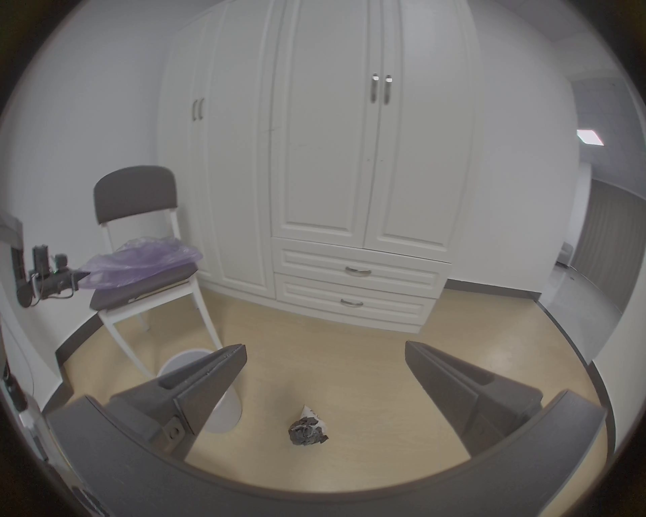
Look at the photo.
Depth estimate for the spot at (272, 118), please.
about 538 mm

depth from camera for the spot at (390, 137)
about 502 mm

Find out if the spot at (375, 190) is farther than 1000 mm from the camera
no

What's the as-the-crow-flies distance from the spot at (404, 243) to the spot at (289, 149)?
about 571 mm

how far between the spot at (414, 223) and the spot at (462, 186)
about 235 mm

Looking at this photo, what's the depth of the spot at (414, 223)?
about 612 mm

